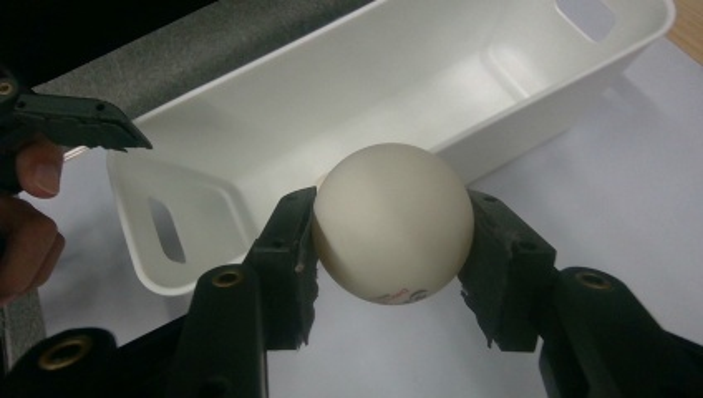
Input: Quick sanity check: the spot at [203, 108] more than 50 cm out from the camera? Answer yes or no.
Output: No.
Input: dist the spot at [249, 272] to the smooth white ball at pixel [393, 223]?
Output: 3 cm.
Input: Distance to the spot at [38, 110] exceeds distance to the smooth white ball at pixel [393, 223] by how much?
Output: 5 cm.
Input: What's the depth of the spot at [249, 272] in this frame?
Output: 7 cm.
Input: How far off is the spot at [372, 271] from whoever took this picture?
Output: 8 cm.
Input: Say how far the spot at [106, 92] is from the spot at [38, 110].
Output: 139 cm.
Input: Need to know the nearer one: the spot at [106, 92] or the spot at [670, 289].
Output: The spot at [670, 289].
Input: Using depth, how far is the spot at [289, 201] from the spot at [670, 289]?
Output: 24 cm.
